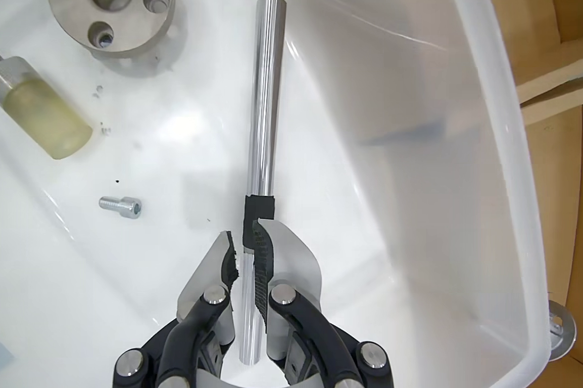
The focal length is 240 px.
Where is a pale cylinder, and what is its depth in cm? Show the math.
Location: (39, 110)
Edge pixels: (12, 119), (48, 83)
Apparent size = √((48 - 12)² + (119 - 83)²) = 51 px
Actual size ≈ 2.5 cm
Distance = focal length × actual size / apparent size = 240 × 2.5 / 51 = 11.8 cm
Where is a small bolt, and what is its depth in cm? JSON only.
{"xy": [122, 206], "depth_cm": 14.5}
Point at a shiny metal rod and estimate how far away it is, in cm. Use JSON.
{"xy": [266, 96], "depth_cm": 14.0}
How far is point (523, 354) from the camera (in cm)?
12.0
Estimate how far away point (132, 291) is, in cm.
16.2
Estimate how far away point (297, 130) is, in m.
0.16
